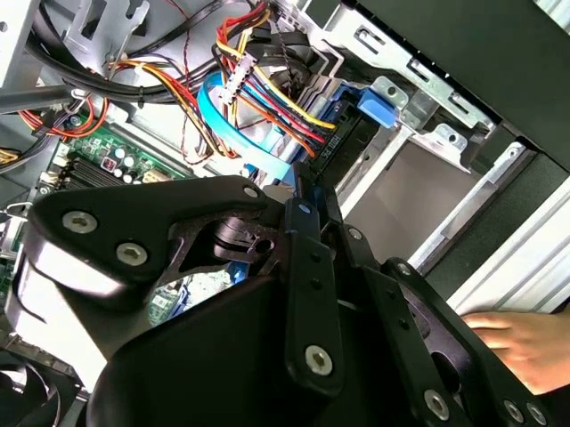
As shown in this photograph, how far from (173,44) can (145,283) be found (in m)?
0.266

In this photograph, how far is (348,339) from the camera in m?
0.084

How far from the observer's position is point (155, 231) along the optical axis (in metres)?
0.079

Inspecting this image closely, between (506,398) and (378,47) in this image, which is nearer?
(506,398)

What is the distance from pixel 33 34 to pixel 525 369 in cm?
47.5

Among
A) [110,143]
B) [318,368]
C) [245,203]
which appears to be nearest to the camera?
[318,368]

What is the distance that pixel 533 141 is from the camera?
0.144 metres

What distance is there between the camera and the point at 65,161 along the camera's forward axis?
0.924ft

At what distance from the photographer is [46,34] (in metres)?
0.177

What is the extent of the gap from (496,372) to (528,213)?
9.5 cm

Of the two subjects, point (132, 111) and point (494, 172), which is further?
point (132, 111)

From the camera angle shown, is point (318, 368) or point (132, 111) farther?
point (132, 111)

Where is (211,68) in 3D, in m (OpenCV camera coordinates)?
(-0.048, -0.095, 0.233)

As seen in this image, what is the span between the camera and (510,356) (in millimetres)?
352

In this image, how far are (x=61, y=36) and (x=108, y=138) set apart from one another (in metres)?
0.080

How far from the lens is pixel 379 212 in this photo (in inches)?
10.96

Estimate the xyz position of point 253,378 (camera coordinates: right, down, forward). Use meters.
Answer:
(-0.006, 0.031, 0.065)

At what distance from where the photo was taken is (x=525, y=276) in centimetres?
37.5

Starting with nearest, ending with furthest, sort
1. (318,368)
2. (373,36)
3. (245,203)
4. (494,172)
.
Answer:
(318,368), (245,203), (373,36), (494,172)

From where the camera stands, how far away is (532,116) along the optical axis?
0.140 meters

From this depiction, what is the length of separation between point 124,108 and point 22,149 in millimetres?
100

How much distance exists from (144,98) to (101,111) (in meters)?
0.056

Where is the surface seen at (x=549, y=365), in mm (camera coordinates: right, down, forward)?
(264, 153, 346)
